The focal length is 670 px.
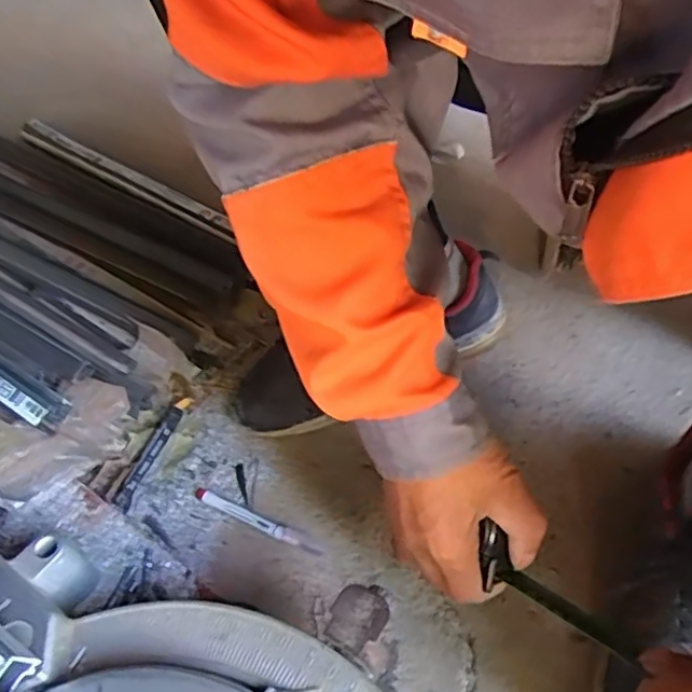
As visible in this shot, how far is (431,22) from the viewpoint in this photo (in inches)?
9.88

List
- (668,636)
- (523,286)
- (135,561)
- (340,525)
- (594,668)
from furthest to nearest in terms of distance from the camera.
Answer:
(523,286) > (340,525) > (135,561) > (594,668) > (668,636)

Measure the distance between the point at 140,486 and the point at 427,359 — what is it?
1.095ft

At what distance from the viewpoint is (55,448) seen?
0.595 meters

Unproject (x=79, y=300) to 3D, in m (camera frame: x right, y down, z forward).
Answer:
(-0.314, -0.054, 0.783)

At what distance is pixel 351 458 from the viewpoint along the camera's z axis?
61.7 centimetres

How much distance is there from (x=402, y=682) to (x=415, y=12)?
16.65 inches

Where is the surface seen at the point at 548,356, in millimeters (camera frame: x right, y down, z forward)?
(204, 10, 673)

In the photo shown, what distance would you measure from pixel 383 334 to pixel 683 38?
19.9 cm

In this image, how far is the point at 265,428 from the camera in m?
0.620

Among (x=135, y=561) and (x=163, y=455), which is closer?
(x=135, y=561)

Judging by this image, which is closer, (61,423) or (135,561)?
(135,561)

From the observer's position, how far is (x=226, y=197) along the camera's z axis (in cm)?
36.4

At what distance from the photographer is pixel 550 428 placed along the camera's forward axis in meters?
0.612

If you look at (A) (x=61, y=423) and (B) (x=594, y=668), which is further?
(A) (x=61, y=423)

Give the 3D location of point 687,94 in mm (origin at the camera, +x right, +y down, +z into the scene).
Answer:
(81, -60, 158)

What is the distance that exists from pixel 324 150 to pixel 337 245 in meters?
0.049

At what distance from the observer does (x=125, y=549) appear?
51.8cm

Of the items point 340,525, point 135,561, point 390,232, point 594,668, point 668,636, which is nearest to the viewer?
point 390,232

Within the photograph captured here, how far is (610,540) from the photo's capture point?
0.529 metres

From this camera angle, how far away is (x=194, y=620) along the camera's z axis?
1.381ft

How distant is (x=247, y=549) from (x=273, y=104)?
14.47 inches

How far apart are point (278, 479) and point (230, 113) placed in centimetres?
35.6
